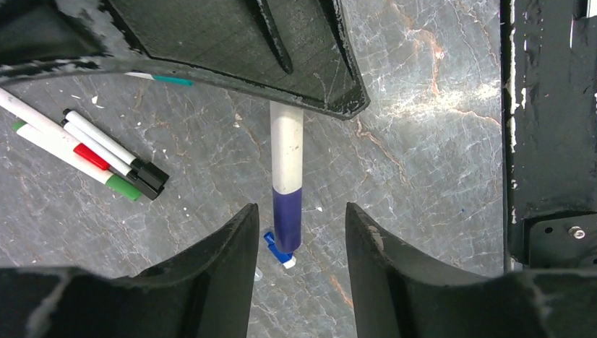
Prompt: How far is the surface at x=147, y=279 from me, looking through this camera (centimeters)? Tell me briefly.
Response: From where the picture was taken, the surface at x=147, y=279 is about 6.5 cm away.

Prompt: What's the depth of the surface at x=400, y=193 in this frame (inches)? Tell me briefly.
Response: The surface at x=400, y=193 appears at a camera distance of 10.9 in.

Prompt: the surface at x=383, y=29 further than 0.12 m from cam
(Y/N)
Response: Y

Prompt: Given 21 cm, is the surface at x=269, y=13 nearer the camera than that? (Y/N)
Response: Y

